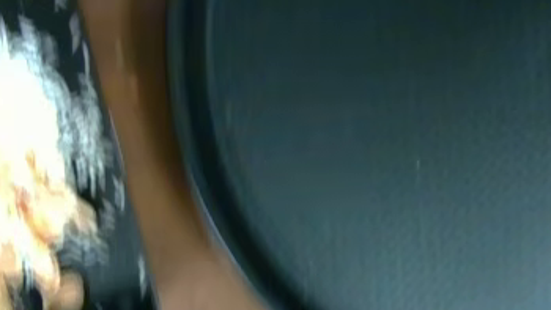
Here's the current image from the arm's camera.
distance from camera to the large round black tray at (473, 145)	244 mm
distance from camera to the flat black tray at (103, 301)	233 mm
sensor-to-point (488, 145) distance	245 mm
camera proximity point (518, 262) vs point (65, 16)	point (65, 16)
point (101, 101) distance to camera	226 mm
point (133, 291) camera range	234 mm
